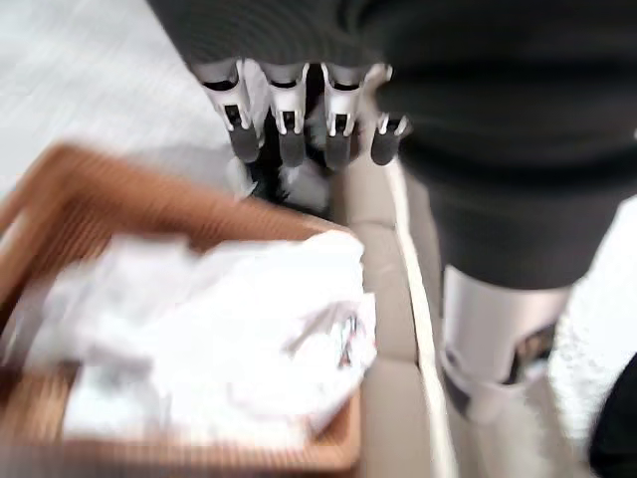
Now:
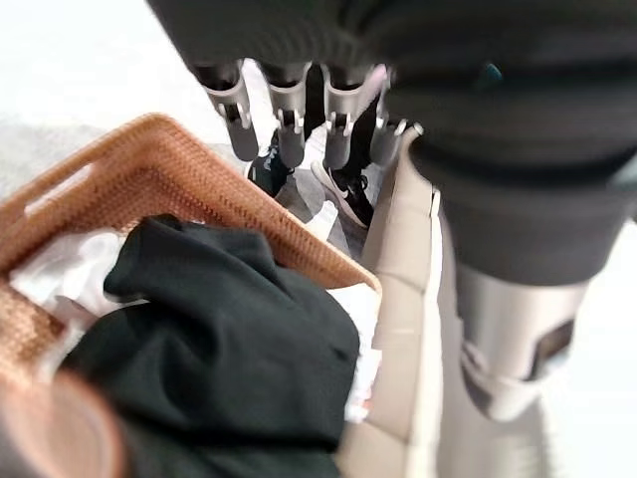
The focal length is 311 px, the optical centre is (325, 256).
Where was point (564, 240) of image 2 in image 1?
on the gripper
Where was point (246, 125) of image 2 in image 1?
on the gripper
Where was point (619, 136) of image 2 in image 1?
on the gripper
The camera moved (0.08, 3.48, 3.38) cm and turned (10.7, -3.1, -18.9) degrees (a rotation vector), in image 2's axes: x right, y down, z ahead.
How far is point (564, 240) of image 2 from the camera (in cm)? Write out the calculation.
Same point in image 1: it moves with the camera, so can't triangulate
Depth ≈ 6.3 cm
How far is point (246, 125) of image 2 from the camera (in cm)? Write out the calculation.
Same point in image 1: it moves with the camera, so can't triangulate
Depth ≈ 14.6 cm
